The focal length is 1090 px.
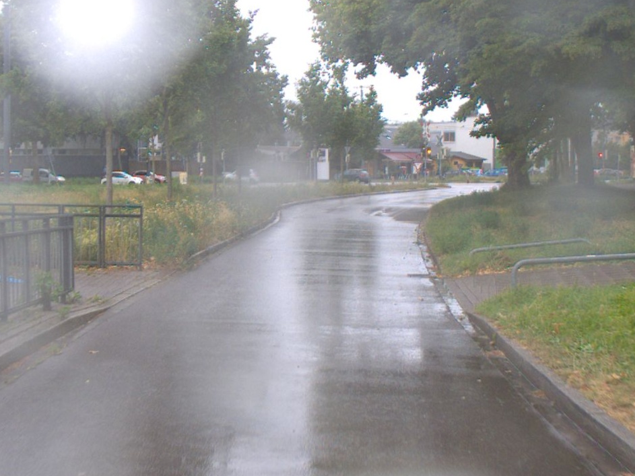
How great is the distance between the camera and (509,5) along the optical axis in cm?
2449

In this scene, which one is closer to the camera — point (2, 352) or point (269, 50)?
point (2, 352)

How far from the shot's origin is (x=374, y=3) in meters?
40.3

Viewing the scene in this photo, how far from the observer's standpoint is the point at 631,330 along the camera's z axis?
30.8 ft

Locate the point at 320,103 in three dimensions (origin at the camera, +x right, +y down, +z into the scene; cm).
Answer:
(12, -710, 5981)

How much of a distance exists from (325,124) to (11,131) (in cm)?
2800

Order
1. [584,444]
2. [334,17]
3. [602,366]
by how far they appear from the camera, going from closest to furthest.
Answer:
[584,444]
[602,366]
[334,17]

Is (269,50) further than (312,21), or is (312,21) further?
(312,21)

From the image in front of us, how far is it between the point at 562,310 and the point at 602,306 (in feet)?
1.26

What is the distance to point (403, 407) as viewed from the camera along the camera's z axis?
7.45 metres

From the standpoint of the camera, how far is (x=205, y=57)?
2623 centimetres

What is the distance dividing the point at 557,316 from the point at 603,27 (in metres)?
14.1

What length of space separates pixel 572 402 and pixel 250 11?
27172mm

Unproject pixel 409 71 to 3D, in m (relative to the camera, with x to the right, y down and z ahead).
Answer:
(3.30, -5.72, 39.08)

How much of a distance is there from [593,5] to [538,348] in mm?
15740

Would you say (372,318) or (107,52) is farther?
(107,52)

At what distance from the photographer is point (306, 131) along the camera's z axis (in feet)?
196

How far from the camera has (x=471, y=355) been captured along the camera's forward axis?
9.70 m

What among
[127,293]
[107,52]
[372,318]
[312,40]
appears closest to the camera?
[372,318]

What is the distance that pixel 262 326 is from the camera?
10974mm

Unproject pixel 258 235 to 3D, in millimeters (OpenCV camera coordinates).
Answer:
(-1371, -60, 25279)

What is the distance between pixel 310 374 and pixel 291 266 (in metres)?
9.23

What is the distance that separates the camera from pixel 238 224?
957 inches
